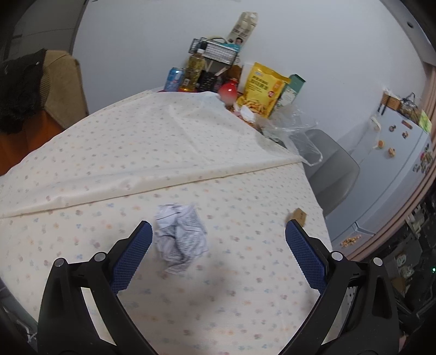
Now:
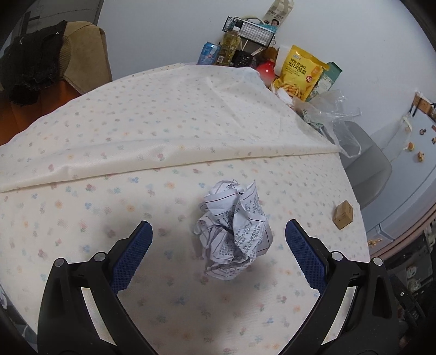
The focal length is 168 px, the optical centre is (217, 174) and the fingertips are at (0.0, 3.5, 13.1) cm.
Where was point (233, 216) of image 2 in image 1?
[176, 228]
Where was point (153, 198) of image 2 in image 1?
[125, 218]
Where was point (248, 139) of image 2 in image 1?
[202, 164]
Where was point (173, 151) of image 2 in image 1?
[136, 182]
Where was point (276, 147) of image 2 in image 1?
[226, 168]
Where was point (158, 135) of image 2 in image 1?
[126, 168]
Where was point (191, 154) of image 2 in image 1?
[151, 182]
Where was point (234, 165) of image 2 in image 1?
[188, 188]
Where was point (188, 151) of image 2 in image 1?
[148, 181]
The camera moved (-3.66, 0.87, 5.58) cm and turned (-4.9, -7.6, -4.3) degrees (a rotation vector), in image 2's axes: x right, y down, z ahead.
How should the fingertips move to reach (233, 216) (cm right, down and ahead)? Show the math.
Same point in image 1: (176, 228)
Lens distortion: too large to triangulate
Estimated depth: about 11.7 cm
Right of the camera = (x - centre x) * depth / focal length = (233 - 217) * 11.7 / 168 = 1.1 cm
Down from the camera = (y - centre y) * depth / focal length = (216 - 174) * 11.7 / 168 = 2.9 cm
From the fingertips = (right, down, depth) - fingertips = (1.1, 2.9, 11.7) - (0.0, 3.5, 13.1) = (1.1, -0.6, -1.4) cm
Is that point where the fingertips would close? yes
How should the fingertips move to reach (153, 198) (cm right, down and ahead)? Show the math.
Same point in image 1: (125, 218)
Lens distortion: too large to triangulate
Estimated depth: about 15.6 cm
Right of the camera: about -6.3 cm
Down from the camera: about 2.4 cm
From the fingertips = (right, down, depth) - fingertips = (-6.3, 2.4, 15.6) - (0.0, 3.5, 13.1) = (-6.3, -1.1, 2.5) cm
Is that point where the fingertips would close? no
